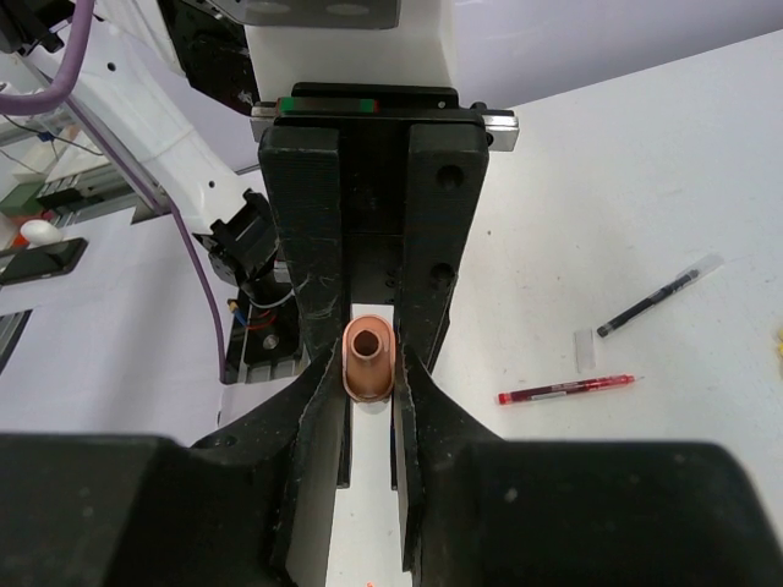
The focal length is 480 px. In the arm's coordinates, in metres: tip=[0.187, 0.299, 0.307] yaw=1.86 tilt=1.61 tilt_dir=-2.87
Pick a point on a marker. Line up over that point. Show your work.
Marker: at (596, 384)
Where the gripper would land: (481, 568)
Gap right in the picture ≈ 0.117 m
Gap up in the picture ≈ 0.134 m
Picture right, in the arm's axes = (cos(yaw), sin(yaw)) = (cos(1.86), sin(1.86)) = (-0.285, 0.958)
Picture up, in the arm's axes = (-sin(yaw), cos(yaw)) = (-0.958, -0.285)
Move = gap right * picture right + gap up * picture up = 0.117 * (-0.285, 0.958) + 0.134 * (-0.958, -0.285) = (-0.162, 0.074) m
Target = tip + move = (0.187, 0.299) + (-0.162, 0.074) = (0.025, 0.373) m
Length of the move = sqrt((-0.162)^2 + 0.074^2) = 0.178 m
Lined up already (within 0.02 m)? 0.178 >= 0.02, so no
